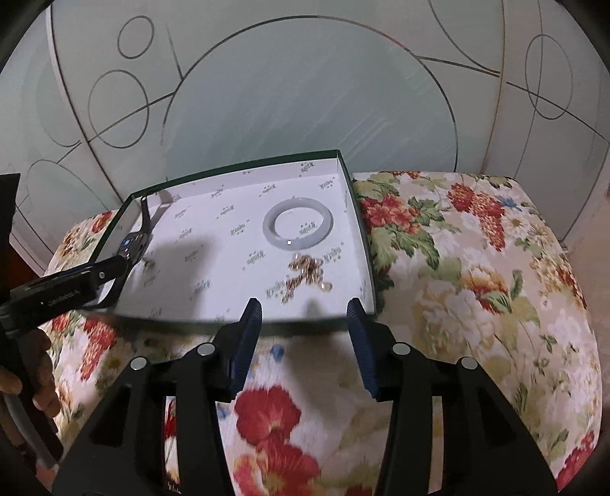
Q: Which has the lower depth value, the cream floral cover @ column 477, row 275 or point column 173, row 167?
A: The cream floral cover @ column 477, row 275
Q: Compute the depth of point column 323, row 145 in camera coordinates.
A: 0.313m
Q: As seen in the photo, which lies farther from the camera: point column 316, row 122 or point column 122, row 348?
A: Point column 316, row 122
